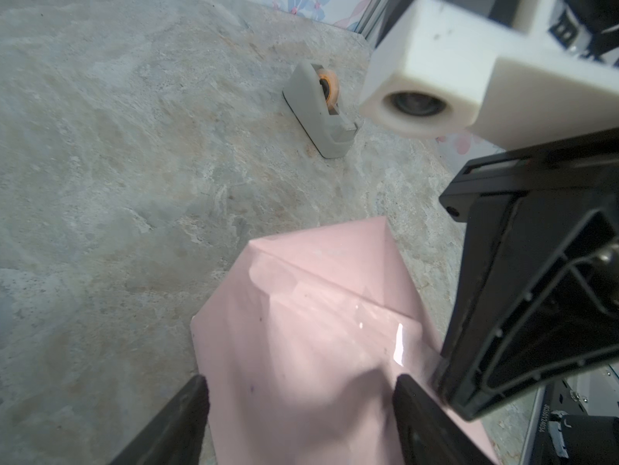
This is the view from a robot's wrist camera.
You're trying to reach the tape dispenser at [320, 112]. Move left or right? Right
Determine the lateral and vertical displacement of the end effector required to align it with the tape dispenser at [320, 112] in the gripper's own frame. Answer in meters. Right by 0.026 meters, up by 0.072 meters
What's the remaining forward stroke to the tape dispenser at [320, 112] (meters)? 0.307 meters
